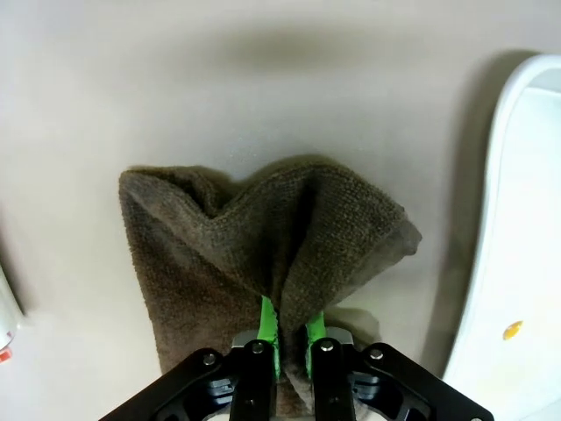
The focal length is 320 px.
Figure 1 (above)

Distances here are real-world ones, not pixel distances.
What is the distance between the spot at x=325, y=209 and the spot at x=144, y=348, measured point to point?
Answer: 6 in
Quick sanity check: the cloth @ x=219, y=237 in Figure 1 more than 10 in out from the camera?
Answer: no
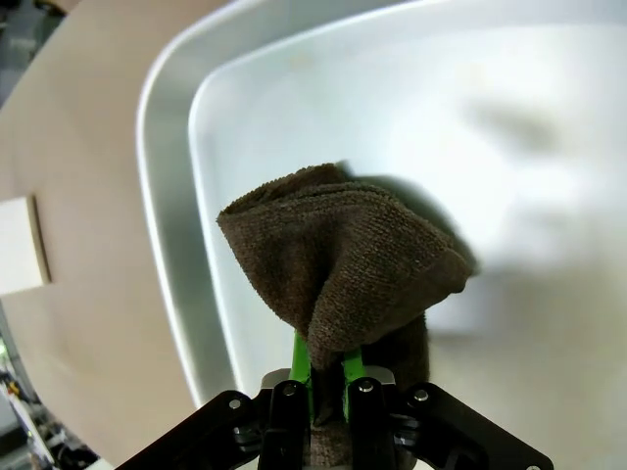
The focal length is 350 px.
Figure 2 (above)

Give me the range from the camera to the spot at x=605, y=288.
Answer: 4 in
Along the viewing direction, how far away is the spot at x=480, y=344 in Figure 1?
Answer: 7 in
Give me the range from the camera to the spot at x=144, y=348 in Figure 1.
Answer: 7 in
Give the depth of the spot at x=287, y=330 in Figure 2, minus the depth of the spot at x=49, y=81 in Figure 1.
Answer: 2 in
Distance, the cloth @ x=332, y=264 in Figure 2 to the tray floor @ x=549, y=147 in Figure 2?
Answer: 4 in
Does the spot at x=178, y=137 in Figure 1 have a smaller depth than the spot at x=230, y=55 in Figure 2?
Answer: yes
